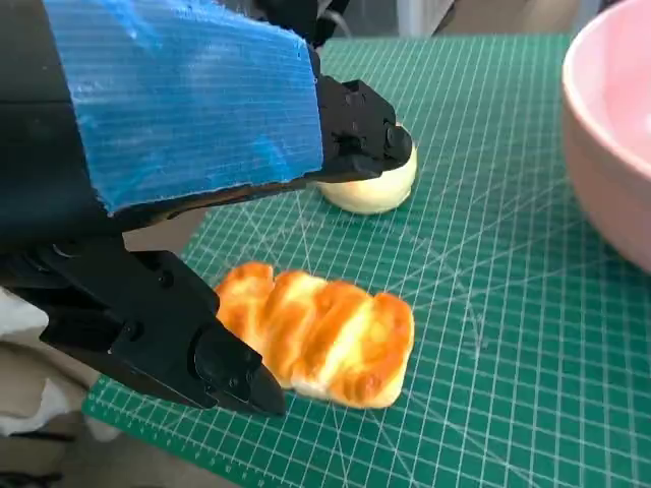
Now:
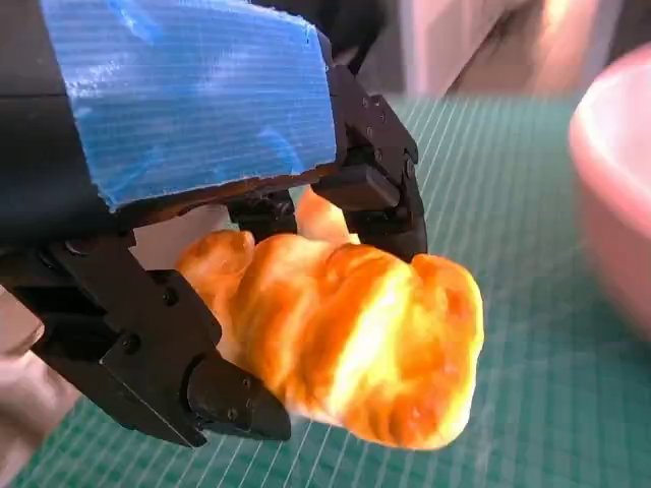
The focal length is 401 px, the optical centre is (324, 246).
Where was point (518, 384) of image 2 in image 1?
[501, 300]
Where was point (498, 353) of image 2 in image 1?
[486, 275]
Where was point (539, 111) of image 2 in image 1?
[533, 45]
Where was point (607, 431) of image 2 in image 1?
[571, 332]
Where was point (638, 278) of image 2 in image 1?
[601, 208]
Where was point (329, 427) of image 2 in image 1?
hidden
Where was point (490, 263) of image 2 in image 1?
[481, 198]
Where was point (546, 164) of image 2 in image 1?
[537, 101]
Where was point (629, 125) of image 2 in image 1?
[613, 65]
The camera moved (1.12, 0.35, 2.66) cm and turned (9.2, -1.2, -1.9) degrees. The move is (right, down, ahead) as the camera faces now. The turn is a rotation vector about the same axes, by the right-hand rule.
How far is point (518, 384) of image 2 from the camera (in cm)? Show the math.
Match in image 1: (501, 300)
Lens distortion: small
Corrected for the turn = (501, 300) rotated by (-9.2, 1.2, 1.9) degrees = (515, 375)
Disparity in y = 375 - 384 = -9 px, too small to triangulate
Depth ≈ 18.4 cm
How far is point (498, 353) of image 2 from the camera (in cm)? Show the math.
Match in image 1: (486, 275)
Lens distortion: small
Corrected for the turn = (486, 275) rotated by (-9.2, 1.2, 1.9) degrees = (498, 347)
Disparity in y = 347 - 353 = -6 px, too small to triangulate
Depth ≈ 19.7 cm
